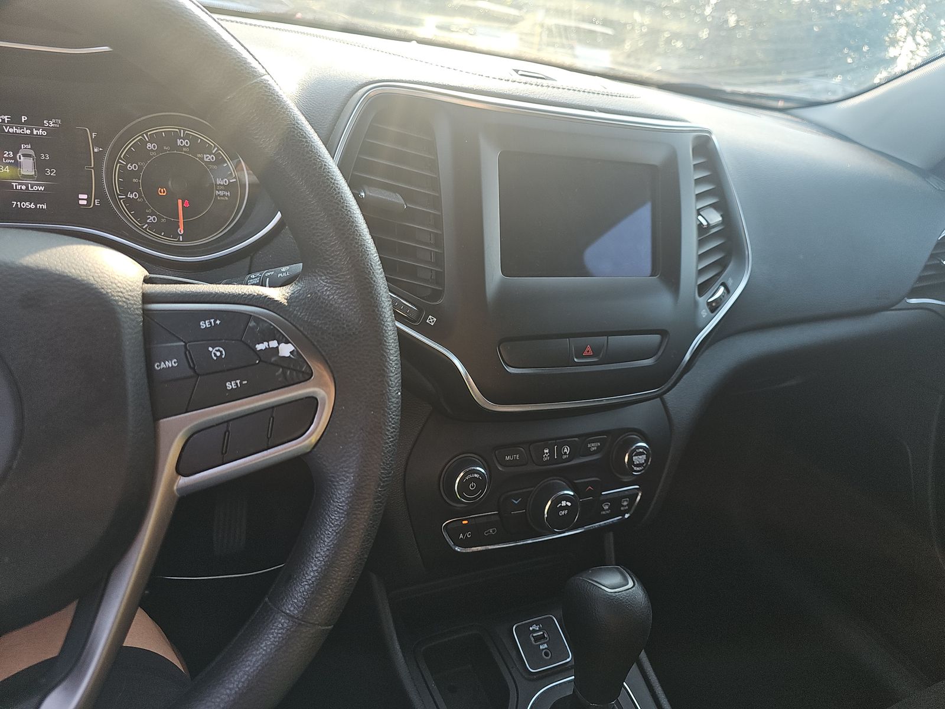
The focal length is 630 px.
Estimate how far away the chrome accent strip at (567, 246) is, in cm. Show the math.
Edges: (369, 230), (746, 233)
Physical size ≈ 31.6 cm
Apparent size = √((746 − 369)² + (233 − 230)²) = 377 px
Distance from the camera = focal length × physical size ÷ apparent size = 630 × 31.6 ÷ 377 = 52.8 cm
